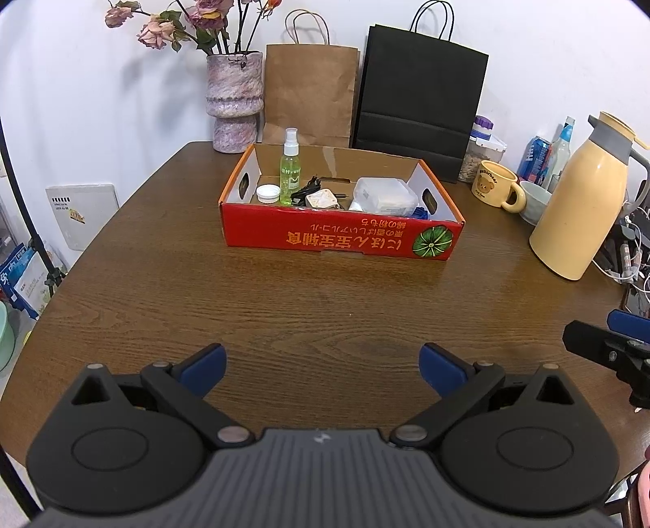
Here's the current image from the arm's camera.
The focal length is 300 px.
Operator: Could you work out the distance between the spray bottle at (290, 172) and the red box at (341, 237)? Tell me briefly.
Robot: Close to 14.3 cm.
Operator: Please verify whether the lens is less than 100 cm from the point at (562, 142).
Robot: Yes.
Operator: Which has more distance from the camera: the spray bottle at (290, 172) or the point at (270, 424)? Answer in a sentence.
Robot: The more distant is the spray bottle at (290, 172).
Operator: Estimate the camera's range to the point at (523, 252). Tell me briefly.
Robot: 48.2 cm from the camera.
